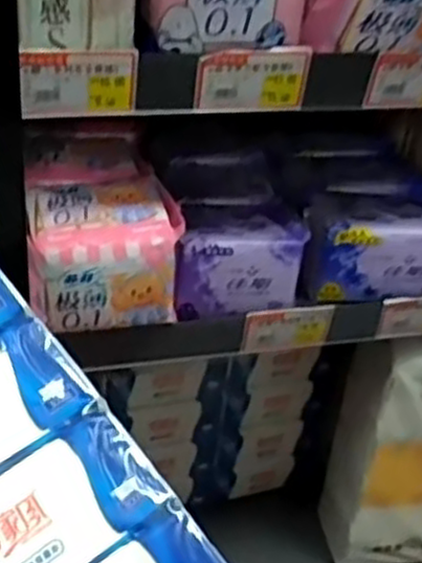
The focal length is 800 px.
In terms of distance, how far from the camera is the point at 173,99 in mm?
510

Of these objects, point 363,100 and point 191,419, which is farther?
point 191,419

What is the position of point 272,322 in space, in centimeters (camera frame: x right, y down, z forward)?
(4.8, 3.3, 62.9)

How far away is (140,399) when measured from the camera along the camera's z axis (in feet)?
2.54

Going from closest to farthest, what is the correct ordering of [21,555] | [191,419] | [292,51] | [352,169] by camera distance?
[21,555]
[292,51]
[352,169]
[191,419]

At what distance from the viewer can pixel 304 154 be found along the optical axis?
0.75 m

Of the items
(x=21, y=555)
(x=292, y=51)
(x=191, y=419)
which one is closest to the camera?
(x=21, y=555)

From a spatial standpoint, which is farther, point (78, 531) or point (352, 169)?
point (352, 169)

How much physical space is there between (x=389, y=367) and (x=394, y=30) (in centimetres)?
33.0

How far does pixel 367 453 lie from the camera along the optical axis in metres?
0.79

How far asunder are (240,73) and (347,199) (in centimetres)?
19.6

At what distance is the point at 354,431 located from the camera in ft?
2.70

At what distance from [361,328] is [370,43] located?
24.1cm

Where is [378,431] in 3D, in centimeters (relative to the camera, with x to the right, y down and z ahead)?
(16.0, 14.4, 75.9)

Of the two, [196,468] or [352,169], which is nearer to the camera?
[352,169]

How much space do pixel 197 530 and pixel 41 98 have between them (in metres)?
0.27

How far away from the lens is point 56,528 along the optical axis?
33.8 cm

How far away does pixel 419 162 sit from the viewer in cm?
74.9

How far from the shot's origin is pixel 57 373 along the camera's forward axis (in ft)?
1.21

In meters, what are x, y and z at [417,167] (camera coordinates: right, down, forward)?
(0.190, -0.104, 0.751)

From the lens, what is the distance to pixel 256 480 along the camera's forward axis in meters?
0.92

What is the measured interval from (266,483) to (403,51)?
1.849ft

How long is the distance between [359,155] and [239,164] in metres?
0.12
